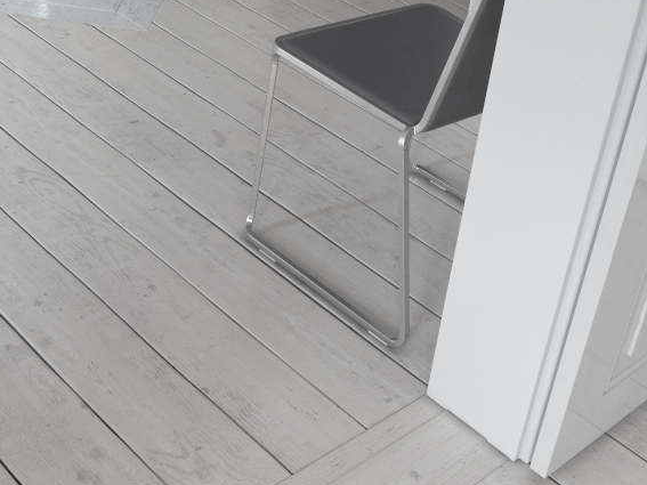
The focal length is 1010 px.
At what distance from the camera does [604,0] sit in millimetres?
1325

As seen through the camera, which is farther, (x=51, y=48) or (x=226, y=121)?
(x=51, y=48)

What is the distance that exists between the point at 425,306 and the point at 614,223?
2.44 ft

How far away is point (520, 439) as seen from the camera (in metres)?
1.73

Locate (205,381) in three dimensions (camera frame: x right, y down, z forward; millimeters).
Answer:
(-211, 252, 1860)

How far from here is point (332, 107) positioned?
2834 millimetres

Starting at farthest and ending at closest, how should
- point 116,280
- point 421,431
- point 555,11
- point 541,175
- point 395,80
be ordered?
point 116,280 → point 395,80 → point 421,431 → point 541,175 → point 555,11

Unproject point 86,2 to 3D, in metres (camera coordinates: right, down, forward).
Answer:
(-0.74, -0.76, 3.27)

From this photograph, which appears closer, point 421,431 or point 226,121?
point 421,431

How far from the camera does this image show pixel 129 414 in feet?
5.82

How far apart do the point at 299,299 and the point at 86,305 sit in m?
0.42

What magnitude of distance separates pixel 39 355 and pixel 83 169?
66 cm

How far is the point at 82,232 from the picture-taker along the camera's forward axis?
221cm

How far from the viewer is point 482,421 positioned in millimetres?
1783

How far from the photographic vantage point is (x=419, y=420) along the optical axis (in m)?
1.82

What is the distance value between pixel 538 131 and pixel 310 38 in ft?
2.32

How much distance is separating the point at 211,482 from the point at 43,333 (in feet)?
1.57

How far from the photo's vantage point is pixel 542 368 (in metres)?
1.64

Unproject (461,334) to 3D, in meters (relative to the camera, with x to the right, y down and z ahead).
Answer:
(0.24, 0.16, 1.75)

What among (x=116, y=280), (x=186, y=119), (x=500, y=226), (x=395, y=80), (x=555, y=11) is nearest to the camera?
(x=555, y=11)

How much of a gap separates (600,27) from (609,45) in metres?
0.03

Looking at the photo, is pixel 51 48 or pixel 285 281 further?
pixel 51 48

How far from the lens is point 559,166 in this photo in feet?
4.82
